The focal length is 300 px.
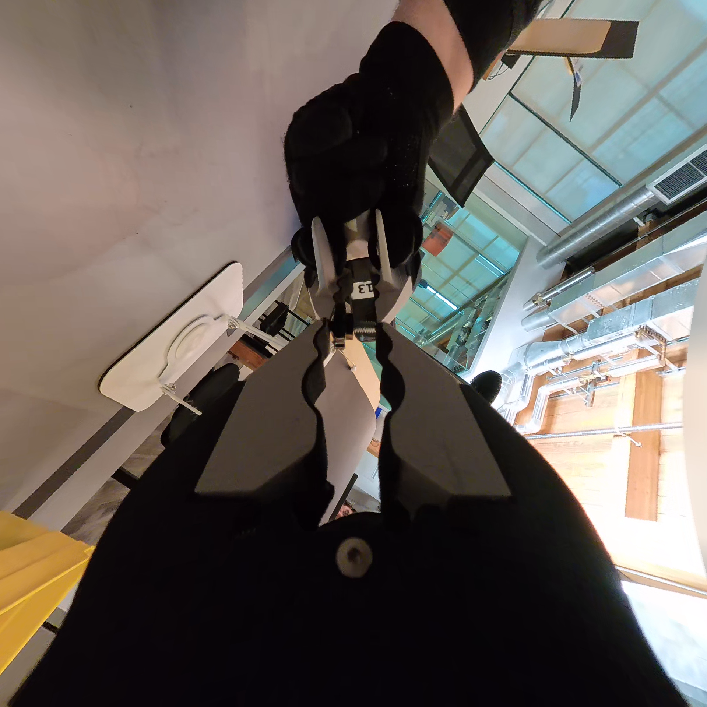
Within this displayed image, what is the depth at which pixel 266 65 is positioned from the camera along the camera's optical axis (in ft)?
0.784

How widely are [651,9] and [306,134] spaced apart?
5258mm

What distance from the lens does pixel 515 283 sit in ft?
14.403

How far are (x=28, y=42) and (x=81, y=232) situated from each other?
0.096 m

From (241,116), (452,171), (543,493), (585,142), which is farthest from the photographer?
(585,142)

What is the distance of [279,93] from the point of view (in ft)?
0.894

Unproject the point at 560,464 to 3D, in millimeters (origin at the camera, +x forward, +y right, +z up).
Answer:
(3055, 2133, -1140)

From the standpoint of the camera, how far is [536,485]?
65 millimetres

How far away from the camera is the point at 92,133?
0.163 meters

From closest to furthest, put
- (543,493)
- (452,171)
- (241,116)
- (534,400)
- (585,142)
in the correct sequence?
(543,493) < (241,116) < (452,171) < (534,400) < (585,142)

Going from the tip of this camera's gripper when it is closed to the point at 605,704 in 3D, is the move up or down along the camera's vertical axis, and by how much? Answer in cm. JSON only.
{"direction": "down", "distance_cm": 5.8}

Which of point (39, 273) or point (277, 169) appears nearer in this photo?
point (39, 273)

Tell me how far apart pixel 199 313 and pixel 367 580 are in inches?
16.48

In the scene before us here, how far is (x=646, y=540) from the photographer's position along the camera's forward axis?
1.640 meters

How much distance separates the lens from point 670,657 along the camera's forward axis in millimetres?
1128

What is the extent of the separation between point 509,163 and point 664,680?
19.214 ft

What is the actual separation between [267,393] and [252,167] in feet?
1.009

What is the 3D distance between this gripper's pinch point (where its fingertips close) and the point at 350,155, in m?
0.116

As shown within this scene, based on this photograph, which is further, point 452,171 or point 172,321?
point 452,171

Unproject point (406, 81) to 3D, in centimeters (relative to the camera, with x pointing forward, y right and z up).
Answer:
(20.8, 3.7, 19.1)

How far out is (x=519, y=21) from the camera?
0.690 ft

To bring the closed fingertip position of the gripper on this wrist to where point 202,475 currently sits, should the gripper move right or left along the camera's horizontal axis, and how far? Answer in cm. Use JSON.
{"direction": "left", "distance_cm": 3.4}

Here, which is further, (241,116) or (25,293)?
(241,116)

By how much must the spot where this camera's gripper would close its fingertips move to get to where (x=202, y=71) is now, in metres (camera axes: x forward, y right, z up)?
(0.043, -0.100, 0.171)

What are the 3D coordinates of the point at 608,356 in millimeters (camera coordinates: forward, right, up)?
(2889, 2487, -27)

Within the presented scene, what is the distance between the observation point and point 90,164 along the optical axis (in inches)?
6.76

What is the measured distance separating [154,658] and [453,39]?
1.043 ft
